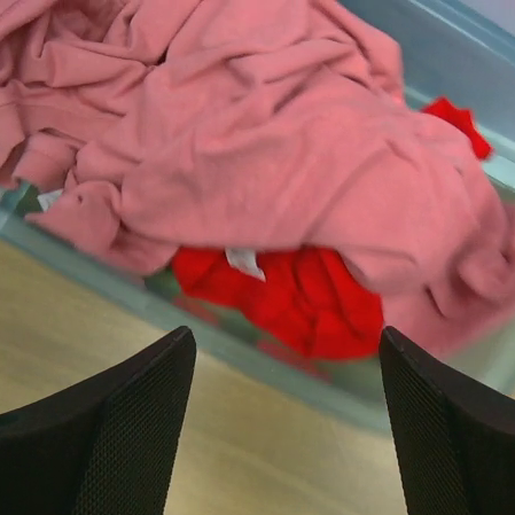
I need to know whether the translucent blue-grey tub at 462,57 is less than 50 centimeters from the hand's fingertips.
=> Yes.
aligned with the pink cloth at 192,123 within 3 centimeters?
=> No.
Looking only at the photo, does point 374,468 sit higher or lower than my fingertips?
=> Lower.
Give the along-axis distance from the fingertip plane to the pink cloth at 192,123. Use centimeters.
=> Roughly 13.4 centimeters.
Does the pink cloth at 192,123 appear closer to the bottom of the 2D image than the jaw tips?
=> No.
